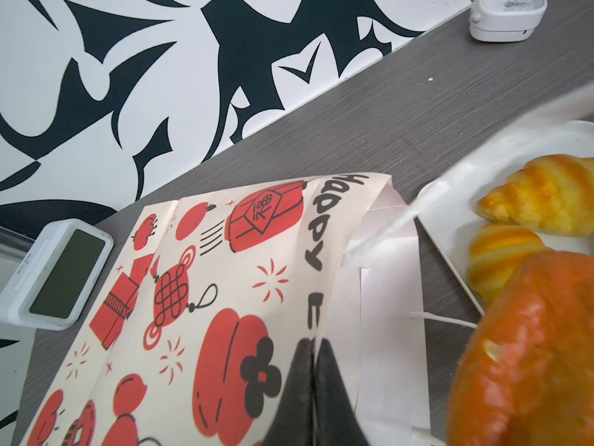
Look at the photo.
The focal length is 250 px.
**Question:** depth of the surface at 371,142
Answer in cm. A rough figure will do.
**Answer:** 36 cm

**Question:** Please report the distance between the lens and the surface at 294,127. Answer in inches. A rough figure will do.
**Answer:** 17 in

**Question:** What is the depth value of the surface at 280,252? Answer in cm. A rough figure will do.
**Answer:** 12 cm

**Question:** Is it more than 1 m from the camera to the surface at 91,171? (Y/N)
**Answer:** N

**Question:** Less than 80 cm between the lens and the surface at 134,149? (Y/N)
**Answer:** Y

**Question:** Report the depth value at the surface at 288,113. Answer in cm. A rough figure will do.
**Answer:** 49 cm

